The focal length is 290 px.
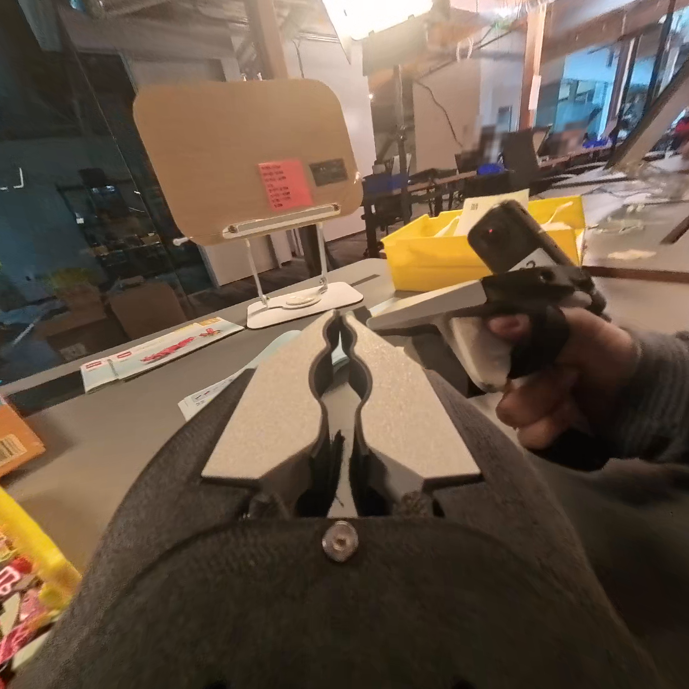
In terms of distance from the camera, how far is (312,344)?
108 mm

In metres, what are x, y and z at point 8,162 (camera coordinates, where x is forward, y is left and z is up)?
(3.218, 3.737, 2.027)

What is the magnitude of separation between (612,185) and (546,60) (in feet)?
17.68

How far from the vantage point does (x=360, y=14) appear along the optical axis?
70.0 centimetres

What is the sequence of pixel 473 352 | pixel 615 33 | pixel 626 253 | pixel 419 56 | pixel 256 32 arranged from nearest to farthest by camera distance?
pixel 473 352 → pixel 626 253 → pixel 419 56 → pixel 256 32 → pixel 615 33

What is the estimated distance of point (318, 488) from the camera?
0.21 meters

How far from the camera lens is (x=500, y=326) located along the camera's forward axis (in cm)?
15.3

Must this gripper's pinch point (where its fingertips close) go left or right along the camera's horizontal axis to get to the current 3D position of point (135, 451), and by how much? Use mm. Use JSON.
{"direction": "left", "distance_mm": 206}

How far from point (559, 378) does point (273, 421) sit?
0.546ft

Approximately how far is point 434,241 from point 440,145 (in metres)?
5.71

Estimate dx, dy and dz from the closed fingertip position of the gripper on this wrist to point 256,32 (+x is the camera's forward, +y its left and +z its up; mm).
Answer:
(2205, 719, 2529)

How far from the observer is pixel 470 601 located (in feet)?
0.14

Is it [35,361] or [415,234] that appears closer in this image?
[415,234]

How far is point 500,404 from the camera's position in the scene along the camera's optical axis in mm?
176

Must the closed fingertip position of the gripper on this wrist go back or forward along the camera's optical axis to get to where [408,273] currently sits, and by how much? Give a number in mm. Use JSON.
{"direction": "forward", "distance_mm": 380}

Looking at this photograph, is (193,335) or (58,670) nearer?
(58,670)

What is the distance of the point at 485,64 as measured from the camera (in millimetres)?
4767

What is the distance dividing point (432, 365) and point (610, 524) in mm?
133

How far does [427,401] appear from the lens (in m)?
0.08

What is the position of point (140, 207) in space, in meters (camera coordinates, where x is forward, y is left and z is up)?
(3.621, 2.551, 1.720)

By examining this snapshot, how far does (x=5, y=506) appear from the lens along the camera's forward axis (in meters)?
0.12

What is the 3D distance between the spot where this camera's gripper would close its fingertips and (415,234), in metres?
0.54

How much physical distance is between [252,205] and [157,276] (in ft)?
13.57

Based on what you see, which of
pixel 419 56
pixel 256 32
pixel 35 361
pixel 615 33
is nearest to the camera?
pixel 419 56

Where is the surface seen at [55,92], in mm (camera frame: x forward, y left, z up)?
(3214, 3209, 2806)

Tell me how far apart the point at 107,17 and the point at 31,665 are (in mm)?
4078

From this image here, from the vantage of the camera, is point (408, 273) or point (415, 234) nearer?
point (408, 273)
